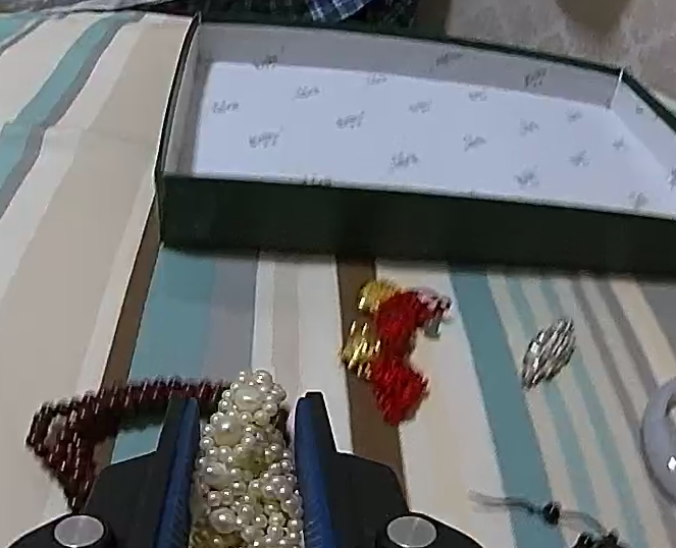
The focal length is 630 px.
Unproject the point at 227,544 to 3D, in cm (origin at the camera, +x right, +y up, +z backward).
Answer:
(-1.8, -4.6, -9.9)

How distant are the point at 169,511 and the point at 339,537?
0.077 ft

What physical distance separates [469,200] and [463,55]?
21.8 cm

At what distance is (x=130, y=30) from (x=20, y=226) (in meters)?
0.254

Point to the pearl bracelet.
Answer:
(249,508)

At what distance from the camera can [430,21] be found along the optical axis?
1.125 m

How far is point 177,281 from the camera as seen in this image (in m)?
0.239

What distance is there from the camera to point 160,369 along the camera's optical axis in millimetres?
204

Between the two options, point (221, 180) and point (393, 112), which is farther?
point (393, 112)

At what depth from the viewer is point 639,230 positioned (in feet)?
0.900

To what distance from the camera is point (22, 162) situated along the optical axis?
28.1cm

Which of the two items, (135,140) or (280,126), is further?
(280,126)

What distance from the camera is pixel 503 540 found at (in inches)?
6.92

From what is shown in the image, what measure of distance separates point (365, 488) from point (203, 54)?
37.0 cm

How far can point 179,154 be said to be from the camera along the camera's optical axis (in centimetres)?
29.7

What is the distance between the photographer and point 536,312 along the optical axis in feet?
0.857

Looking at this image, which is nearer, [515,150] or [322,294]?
[322,294]

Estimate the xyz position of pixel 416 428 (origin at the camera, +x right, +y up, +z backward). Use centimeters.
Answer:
(2.7, -5.1, -20.5)
